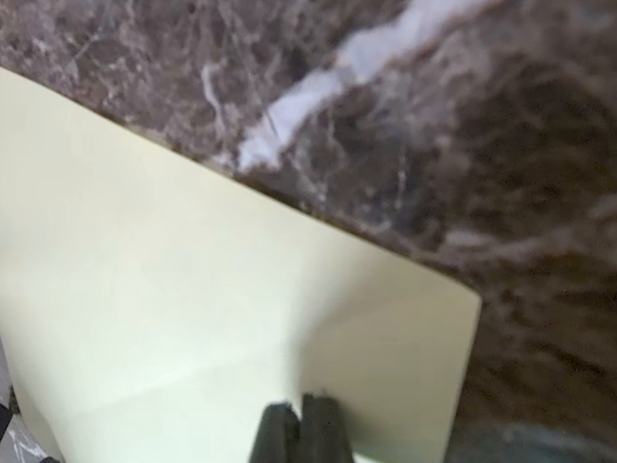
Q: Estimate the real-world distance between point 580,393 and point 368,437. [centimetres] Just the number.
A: 4.1
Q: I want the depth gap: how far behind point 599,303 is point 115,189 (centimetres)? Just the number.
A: 5.6
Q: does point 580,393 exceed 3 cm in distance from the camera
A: yes
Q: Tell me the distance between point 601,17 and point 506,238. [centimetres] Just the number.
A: 2.6
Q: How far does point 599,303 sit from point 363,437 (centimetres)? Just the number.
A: 5.2
